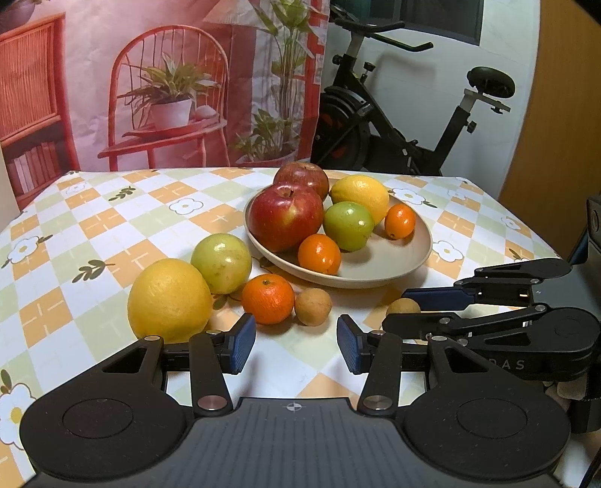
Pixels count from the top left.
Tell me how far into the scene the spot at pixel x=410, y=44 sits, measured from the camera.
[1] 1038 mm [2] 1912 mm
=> [1]
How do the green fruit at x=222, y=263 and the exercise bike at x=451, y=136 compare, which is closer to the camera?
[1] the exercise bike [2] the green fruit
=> [2]
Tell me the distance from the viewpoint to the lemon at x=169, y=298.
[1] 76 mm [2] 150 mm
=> [2]
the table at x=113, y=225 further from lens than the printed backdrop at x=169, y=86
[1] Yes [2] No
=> [2]
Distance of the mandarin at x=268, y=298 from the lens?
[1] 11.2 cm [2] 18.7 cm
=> [2]
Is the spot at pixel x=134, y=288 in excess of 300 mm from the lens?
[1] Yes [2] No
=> [2]
